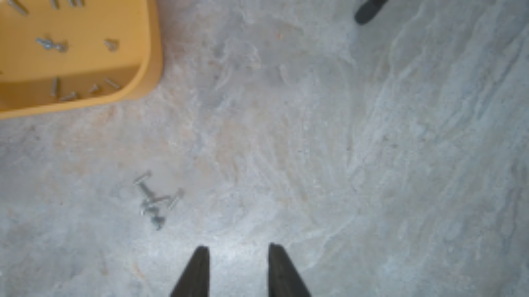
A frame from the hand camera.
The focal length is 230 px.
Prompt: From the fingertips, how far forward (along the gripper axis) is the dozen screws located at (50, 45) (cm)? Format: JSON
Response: {"value_cm": 23.1}

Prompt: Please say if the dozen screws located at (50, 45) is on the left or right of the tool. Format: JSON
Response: {"value": "left"}

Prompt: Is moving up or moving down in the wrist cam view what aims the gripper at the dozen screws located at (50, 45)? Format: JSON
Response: {"value": "up"}

